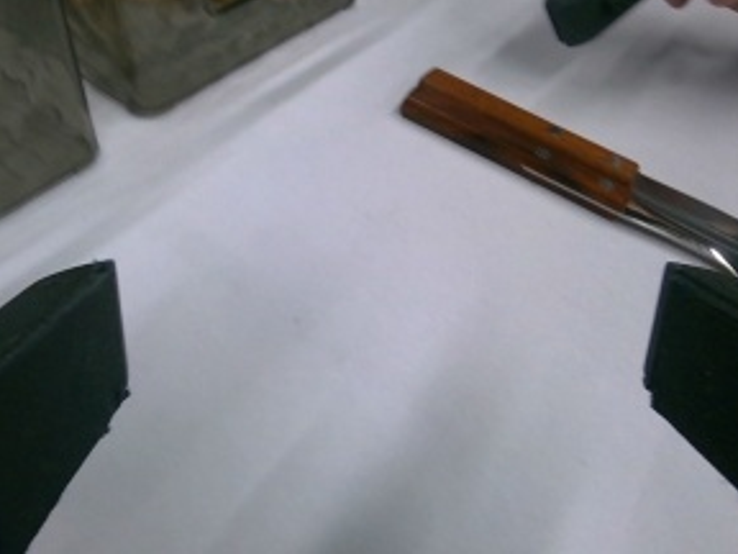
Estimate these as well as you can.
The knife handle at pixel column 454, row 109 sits 23.4 cm from the camera.
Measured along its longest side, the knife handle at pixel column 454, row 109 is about 9.7 cm.
